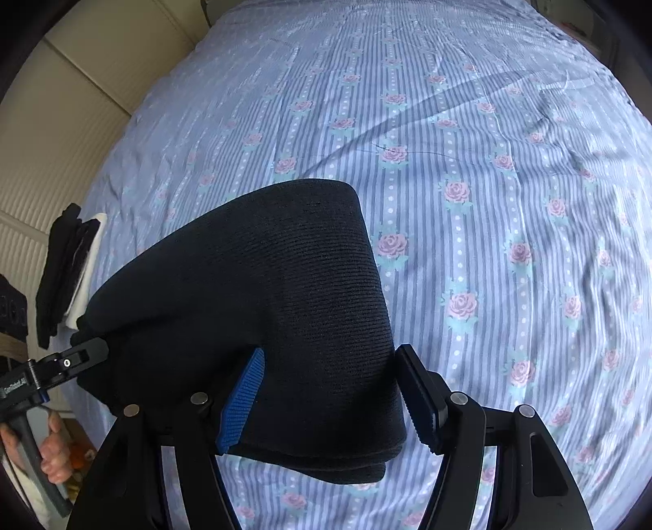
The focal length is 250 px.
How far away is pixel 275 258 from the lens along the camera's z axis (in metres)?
0.105

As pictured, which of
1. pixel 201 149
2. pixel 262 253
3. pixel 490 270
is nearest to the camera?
pixel 262 253

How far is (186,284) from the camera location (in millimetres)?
108

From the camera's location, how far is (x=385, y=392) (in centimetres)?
10.8

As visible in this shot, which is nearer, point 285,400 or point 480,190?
point 285,400

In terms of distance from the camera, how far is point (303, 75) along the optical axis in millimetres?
254

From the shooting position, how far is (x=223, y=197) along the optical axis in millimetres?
231

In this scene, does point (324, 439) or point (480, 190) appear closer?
point (324, 439)

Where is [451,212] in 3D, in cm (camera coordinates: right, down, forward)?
(9.2, -5.1, 16.8)

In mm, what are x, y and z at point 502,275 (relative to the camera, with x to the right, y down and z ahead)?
(123, -4, 147)

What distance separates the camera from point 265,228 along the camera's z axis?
0.105 meters

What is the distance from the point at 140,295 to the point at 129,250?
0.249 metres

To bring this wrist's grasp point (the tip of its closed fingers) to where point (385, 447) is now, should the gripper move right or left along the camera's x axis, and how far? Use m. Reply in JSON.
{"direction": "right", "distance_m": 0.028}

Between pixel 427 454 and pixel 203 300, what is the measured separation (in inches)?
6.76

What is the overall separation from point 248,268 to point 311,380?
58mm

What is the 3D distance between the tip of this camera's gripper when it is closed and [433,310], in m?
0.075

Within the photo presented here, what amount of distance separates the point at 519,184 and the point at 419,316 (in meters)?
0.144

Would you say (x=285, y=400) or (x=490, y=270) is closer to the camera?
(x=285, y=400)

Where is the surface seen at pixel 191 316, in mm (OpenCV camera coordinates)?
(-69, 18, 112)

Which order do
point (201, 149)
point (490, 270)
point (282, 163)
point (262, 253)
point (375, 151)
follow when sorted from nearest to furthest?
point (262, 253)
point (490, 270)
point (375, 151)
point (282, 163)
point (201, 149)

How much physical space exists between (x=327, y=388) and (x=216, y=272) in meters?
0.073

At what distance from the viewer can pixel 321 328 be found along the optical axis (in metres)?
0.106

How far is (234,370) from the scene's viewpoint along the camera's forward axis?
0.300 ft

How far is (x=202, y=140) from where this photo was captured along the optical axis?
0.278 meters

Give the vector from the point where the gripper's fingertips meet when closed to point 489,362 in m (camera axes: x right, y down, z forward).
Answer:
(0.107, 0.019, 0.009)

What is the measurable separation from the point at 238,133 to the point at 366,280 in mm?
262

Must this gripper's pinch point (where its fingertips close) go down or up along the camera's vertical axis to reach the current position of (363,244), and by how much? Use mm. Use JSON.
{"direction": "up", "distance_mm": 53}
